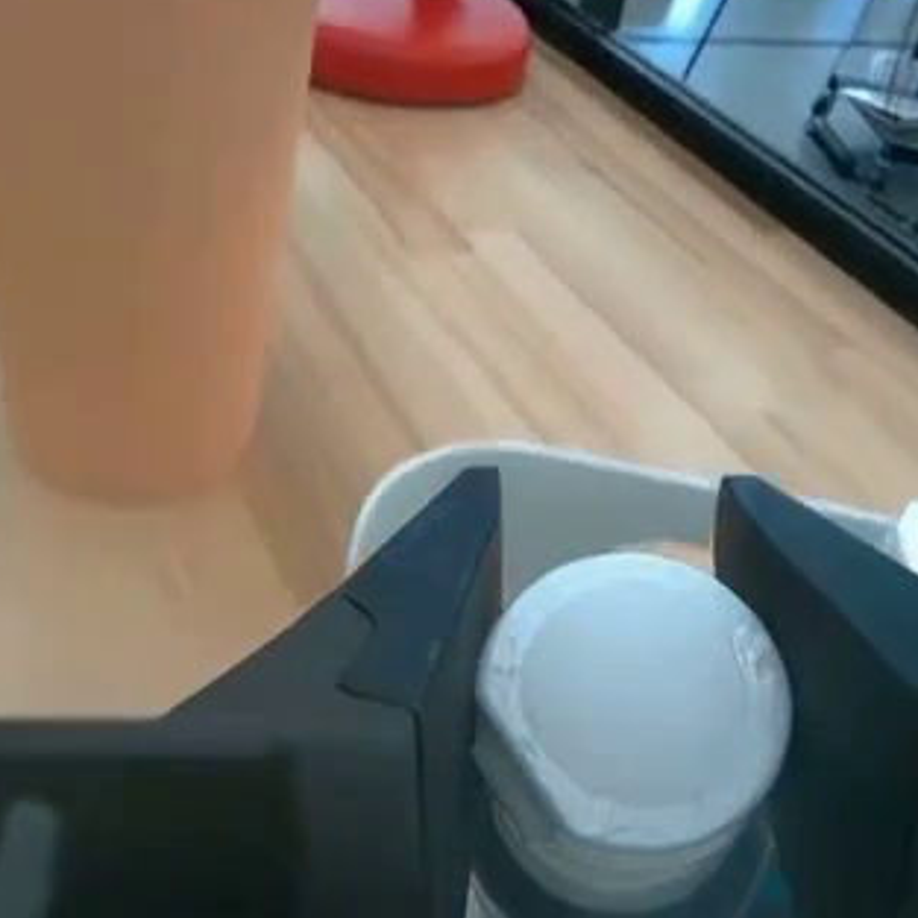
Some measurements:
Estimate how far from the lens the white cap at (634, 678) is. In centimetres, please. Leave out the unit.
=> 8.2
Determine the physical width of the white cap at (634, 678). In centimetres, please. Leave out the unit.
=> 2.6
